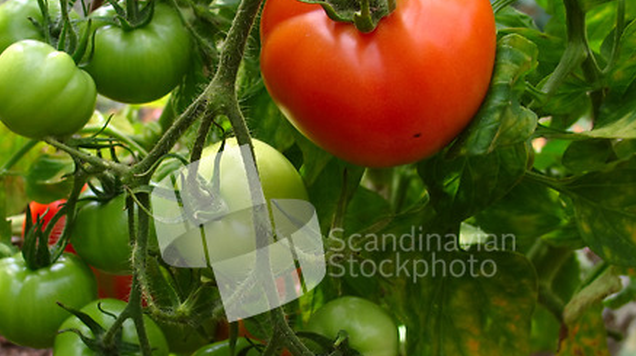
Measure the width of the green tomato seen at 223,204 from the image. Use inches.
That'd be about 2.2 in.
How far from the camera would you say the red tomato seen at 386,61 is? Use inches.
The red tomato seen at 386,61 sits about 15.8 in away.
